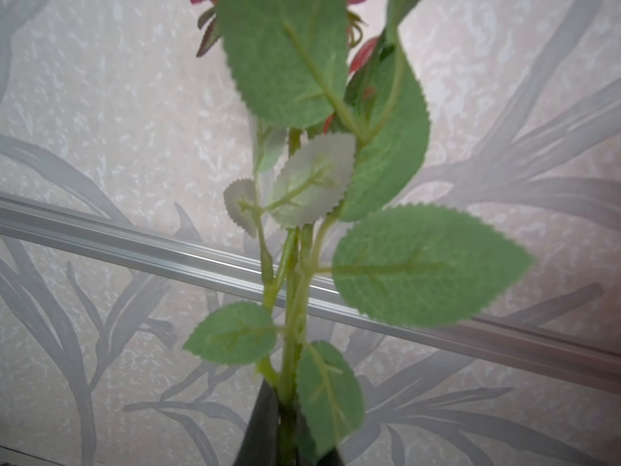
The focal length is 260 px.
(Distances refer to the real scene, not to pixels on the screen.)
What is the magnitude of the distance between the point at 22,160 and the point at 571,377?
0.60 metres

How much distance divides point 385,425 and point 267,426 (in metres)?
0.35

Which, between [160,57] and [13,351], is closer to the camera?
[160,57]

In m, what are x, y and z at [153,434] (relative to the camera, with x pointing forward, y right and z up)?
(0.361, -0.233, -0.276)

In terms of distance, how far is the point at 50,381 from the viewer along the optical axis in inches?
13.33

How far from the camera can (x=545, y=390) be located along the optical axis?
0.33 meters

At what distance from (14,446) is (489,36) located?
79.0cm

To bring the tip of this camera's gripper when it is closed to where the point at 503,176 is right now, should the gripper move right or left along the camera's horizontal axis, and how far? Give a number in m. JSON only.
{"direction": "right", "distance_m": 0.182}

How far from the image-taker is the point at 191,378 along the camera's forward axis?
0.33 m

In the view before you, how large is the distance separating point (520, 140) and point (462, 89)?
6.7cm

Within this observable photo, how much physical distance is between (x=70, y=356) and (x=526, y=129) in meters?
0.57

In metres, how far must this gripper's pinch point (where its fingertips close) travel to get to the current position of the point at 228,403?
0.32

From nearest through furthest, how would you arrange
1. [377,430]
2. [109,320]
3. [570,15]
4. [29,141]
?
[570,15]
[29,141]
[109,320]
[377,430]

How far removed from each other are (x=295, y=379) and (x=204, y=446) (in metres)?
0.41

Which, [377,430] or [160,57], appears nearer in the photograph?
[160,57]

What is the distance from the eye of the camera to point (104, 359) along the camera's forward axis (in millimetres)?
327

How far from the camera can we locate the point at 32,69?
0.748ft

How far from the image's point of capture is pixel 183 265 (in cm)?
24.5

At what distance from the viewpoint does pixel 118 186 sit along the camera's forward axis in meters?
0.26

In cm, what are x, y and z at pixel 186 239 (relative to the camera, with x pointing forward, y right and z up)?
(27.6, -13.8, -0.6)

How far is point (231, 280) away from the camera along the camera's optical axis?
250 mm

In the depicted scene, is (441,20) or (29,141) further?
(29,141)

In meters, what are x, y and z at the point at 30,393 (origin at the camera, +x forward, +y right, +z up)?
(0.345, -0.417, -0.223)

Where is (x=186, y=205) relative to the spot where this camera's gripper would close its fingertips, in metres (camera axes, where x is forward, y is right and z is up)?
(0.173, -0.125, 0.079)

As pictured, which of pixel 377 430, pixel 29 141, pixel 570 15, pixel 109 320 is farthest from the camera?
pixel 377 430

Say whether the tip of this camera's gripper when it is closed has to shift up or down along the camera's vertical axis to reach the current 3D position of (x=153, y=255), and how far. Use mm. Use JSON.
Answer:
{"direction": "up", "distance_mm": 31}

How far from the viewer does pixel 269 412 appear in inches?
2.83
